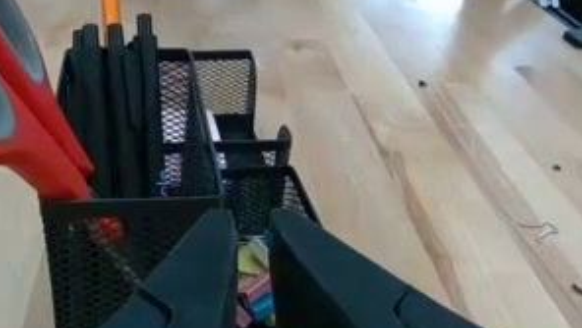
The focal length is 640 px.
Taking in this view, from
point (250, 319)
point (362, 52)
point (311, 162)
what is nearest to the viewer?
point (250, 319)

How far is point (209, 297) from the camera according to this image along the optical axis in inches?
2.88

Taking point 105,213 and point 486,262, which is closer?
point 105,213

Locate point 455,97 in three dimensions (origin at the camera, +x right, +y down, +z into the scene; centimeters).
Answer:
(11.6, -4.9, 48.3)

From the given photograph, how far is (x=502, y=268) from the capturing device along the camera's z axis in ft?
1.103

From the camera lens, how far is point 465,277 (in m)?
0.327

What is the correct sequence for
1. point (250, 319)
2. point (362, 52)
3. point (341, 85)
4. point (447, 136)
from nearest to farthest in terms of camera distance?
point (250, 319), point (447, 136), point (341, 85), point (362, 52)

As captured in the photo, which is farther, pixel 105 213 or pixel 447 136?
pixel 447 136

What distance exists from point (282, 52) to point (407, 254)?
0.783ft

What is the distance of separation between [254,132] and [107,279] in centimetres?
20.1

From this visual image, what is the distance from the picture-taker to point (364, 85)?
1.587 ft

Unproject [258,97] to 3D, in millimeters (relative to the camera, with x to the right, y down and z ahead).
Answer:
(-24, -48, 453)

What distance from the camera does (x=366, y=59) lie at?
52.1 centimetres

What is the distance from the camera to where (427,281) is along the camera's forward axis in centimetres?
32.1

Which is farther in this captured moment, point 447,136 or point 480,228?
point 447,136

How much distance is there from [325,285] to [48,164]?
4.61 inches

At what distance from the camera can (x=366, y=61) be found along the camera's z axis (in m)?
0.521

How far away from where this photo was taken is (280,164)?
33.0cm

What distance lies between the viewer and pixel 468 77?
1.687 ft

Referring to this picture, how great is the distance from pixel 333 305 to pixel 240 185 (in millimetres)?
246

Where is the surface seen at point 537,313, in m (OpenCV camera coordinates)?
(0.109, 0.067, 0.314)

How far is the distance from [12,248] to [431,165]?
0.247 metres

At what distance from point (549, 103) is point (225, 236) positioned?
44.7cm
